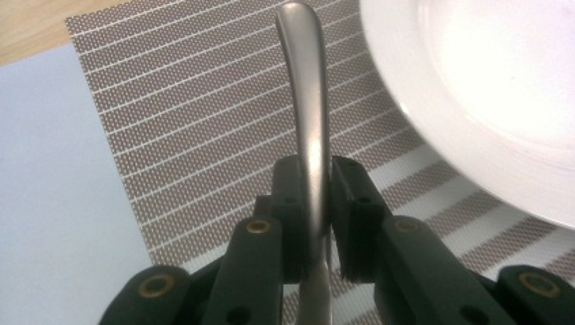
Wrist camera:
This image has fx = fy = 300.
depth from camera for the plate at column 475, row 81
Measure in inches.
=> It's roughly 6.3 in from the lens.
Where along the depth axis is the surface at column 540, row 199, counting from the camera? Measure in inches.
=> Maybe 4.6 in.
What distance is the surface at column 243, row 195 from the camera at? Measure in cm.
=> Roughly 14.5 cm from the viewpoint.
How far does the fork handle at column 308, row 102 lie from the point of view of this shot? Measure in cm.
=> About 9.6 cm.
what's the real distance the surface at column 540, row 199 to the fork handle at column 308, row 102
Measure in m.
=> About 0.104 m.
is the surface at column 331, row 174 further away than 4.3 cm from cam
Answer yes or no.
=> yes
